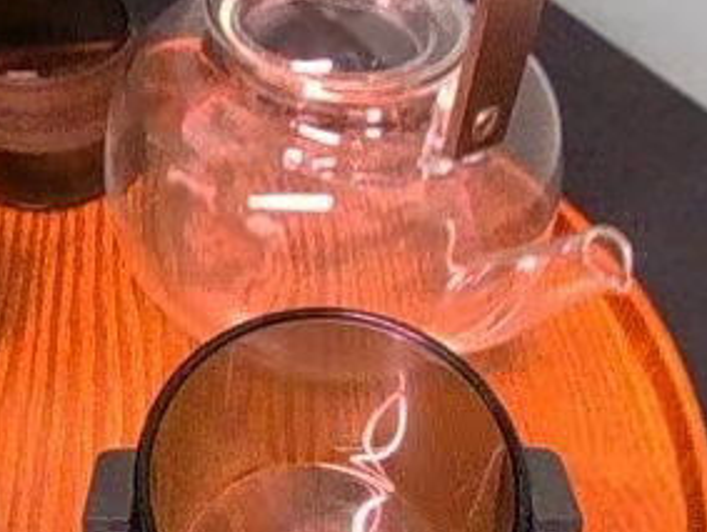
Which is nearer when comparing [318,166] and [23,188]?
[318,166]

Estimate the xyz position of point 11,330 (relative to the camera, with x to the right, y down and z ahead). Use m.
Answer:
(-0.107, 0.020, 0.303)

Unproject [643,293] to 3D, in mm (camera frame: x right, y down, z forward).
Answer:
(92, 8, 322)

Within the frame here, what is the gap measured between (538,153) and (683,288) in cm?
10.2

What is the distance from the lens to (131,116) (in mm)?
287

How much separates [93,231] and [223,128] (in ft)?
0.302

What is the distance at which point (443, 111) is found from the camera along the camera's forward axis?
0.244 metres

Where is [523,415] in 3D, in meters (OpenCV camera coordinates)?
(0.050, 0.044, 0.300)

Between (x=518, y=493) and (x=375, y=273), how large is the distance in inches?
4.03

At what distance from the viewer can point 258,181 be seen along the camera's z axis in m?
0.264

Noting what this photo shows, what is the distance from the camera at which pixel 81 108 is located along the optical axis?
0.312m

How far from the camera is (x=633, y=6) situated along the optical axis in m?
0.457

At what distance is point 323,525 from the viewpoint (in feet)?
0.689

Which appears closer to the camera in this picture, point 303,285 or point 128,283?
point 303,285

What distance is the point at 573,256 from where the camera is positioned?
0.763 ft

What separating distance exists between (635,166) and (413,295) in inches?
6.64

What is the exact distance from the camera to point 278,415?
0.204 m

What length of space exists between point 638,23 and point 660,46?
16 millimetres

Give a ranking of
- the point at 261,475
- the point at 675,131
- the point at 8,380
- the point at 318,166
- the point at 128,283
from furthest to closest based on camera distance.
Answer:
the point at 675,131 → the point at 128,283 → the point at 8,380 → the point at 318,166 → the point at 261,475

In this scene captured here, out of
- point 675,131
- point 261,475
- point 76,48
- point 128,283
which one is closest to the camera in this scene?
point 261,475

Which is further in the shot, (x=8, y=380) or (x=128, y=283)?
(x=128, y=283)

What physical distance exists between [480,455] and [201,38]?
0.512 feet

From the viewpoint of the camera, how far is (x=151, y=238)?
28.6cm
